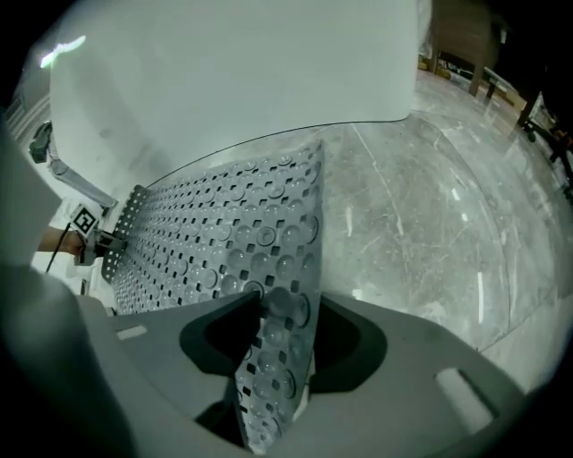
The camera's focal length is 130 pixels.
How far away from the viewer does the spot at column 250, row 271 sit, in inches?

4.4 in

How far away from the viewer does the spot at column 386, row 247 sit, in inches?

4.0 in

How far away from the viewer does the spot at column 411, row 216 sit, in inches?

4.0 in

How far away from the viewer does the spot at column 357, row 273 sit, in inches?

4.0 in

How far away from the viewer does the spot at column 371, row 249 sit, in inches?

4.1 in

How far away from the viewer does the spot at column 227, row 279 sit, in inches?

4.4 in

